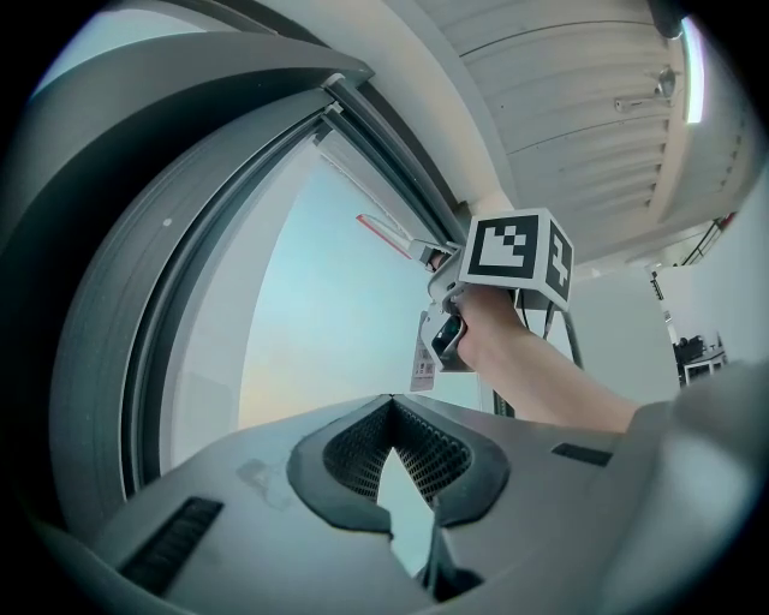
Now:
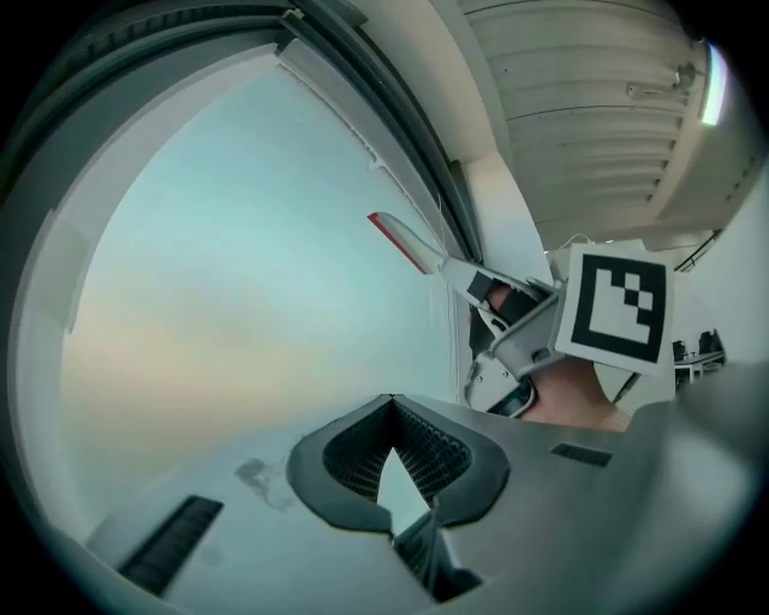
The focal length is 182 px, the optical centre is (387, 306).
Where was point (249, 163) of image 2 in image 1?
[333, 287]
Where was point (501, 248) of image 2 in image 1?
hidden
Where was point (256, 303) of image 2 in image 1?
[359, 396]
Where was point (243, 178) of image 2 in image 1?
[333, 302]
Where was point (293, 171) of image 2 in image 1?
[361, 281]
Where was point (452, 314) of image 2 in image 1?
hidden
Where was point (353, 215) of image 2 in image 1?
[401, 303]
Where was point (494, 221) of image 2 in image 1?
hidden
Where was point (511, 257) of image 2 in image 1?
hidden
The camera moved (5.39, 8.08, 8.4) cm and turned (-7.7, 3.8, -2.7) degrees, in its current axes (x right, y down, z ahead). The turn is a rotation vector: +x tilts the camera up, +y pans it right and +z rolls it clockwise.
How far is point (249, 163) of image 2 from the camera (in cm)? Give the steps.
Match in image 1: (333, 287)
Lens distortion: too large to triangulate
Depth by eye ≈ 12.1 cm
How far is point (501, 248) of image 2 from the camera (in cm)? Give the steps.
Match in image 1: hidden, so can't triangulate
Depth by eye ≈ 66.3 cm
